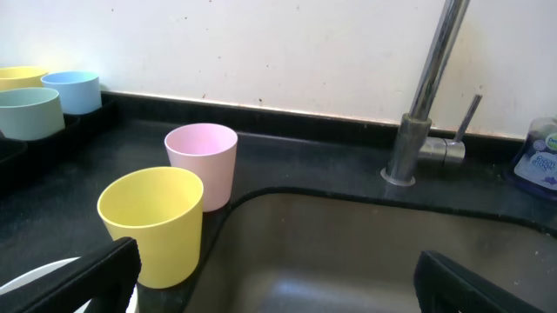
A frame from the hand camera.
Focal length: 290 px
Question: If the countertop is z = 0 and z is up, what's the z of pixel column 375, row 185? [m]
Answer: 0.00

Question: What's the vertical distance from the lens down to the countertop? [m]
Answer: 0.23

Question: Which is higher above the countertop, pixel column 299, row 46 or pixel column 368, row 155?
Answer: pixel column 299, row 46

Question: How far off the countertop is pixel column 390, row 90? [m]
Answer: 0.10

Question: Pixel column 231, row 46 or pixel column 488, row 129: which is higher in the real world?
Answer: pixel column 231, row 46

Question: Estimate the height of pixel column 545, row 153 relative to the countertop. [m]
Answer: 0.06

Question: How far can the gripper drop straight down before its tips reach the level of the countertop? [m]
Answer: 0.15

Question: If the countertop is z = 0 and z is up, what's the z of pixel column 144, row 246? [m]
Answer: 0.06

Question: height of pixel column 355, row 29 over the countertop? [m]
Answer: 0.18

